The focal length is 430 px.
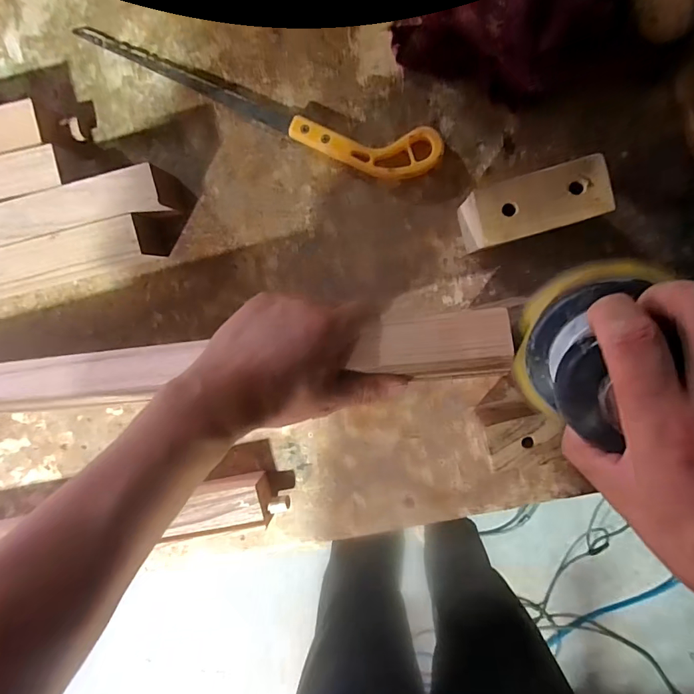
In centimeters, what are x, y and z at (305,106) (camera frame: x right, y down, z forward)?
(-3.7, -21.3, 38.1)

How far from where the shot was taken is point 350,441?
417mm

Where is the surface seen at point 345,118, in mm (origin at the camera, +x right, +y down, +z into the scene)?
(-1, -200, 378)

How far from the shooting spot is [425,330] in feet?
1.010

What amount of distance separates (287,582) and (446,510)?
1.081 m

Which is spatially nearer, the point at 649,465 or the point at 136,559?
the point at 649,465

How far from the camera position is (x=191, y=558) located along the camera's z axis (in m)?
1.318

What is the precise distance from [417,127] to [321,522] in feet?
1.234

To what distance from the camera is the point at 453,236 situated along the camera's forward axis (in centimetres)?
38.1

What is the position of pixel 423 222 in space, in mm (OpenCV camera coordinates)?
(68, -111, 383)

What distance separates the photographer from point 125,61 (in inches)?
15.48

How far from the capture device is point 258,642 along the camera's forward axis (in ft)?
4.373

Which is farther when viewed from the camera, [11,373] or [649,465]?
[11,373]

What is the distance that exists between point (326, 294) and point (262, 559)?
116.9cm

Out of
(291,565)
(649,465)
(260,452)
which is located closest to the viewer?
(649,465)

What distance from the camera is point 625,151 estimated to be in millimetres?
358

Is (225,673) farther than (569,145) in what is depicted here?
Yes

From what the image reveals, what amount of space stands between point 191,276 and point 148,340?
3.07 inches

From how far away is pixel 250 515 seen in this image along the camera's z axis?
15.66 inches

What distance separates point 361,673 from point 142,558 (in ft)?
1.285

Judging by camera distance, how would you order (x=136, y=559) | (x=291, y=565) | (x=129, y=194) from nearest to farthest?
1. (x=136, y=559)
2. (x=129, y=194)
3. (x=291, y=565)

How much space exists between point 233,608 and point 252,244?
1338 mm

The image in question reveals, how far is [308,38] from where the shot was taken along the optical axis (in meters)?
0.375
